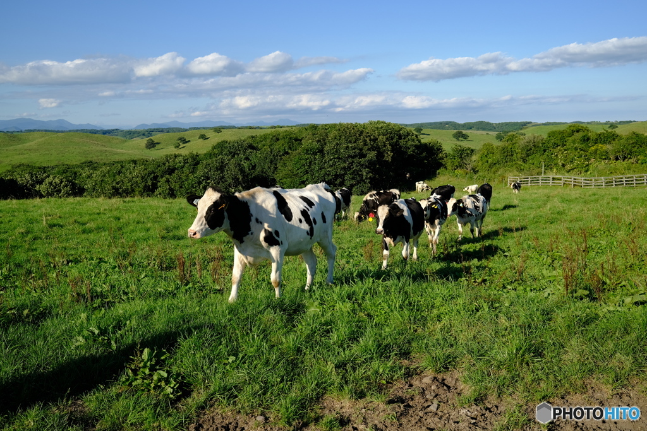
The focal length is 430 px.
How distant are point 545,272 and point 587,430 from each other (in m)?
5.37

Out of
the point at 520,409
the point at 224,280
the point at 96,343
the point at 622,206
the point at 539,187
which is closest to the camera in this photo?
the point at 520,409

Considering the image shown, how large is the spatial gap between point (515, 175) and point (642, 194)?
27.8 metres

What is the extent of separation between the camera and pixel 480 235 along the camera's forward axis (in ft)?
53.0

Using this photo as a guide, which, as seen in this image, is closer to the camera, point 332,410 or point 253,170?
point 332,410

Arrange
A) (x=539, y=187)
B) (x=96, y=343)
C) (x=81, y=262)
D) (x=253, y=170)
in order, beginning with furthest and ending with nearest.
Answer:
(x=253, y=170) → (x=539, y=187) → (x=81, y=262) → (x=96, y=343)

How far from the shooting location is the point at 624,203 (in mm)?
20266

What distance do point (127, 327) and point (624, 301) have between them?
7362 mm

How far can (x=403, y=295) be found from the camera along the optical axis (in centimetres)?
719

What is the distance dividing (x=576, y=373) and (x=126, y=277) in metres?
8.38

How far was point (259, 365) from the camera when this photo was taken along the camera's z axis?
5008 mm

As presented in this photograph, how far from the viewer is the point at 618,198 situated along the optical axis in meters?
23.2

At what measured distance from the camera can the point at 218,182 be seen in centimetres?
6334

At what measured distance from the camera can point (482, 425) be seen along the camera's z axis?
170 inches

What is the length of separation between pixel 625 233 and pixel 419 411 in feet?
38.3

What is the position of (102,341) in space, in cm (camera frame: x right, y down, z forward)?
(-280, 159, 547)

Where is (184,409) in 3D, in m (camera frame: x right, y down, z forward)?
(-1.44, 2.01, 4.47)

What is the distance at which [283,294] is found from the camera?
24.0 feet

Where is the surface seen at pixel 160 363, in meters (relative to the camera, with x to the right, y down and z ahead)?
(-1.94, 1.76, 5.12)

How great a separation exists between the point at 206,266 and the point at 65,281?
2.97 meters

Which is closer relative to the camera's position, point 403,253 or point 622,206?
point 403,253

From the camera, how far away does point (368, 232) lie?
16.1 metres

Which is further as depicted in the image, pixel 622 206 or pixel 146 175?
pixel 146 175
